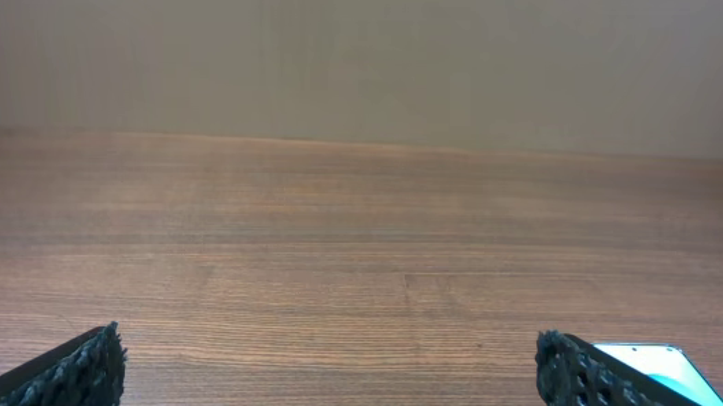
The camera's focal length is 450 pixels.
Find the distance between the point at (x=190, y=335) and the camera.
The point at (x=190, y=335) sits about 0.314 m away.
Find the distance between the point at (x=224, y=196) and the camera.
The point at (x=224, y=196) sits about 0.480 m away.
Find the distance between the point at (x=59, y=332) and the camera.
The point at (x=59, y=332) sits about 0.304 m away.
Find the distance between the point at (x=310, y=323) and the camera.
The point at (x=310, y=323) sits about 0.336 m away.
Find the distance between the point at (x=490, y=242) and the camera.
The point at (x=490, y=242) sits about 0.450 m away.
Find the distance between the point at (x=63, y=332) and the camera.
The point at (x=63, y=332) sits about 0.305 m away.
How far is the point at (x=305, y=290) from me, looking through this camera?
Roughly 0.365 m from the viewpoint.
